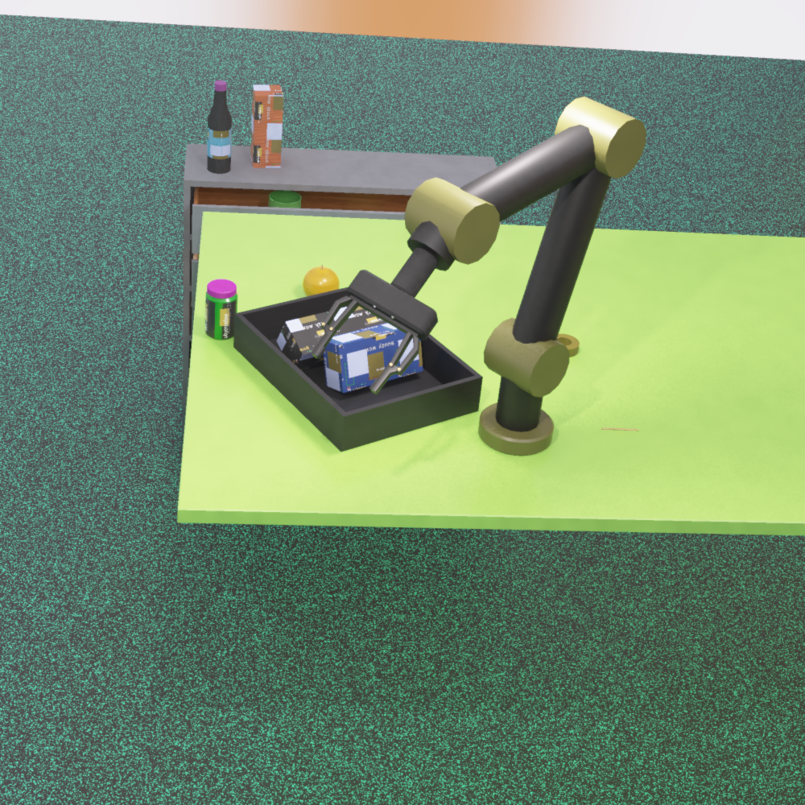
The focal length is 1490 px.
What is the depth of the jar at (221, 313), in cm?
286.0
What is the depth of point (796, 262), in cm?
341.1
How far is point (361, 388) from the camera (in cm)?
279.0
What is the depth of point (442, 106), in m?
6.385
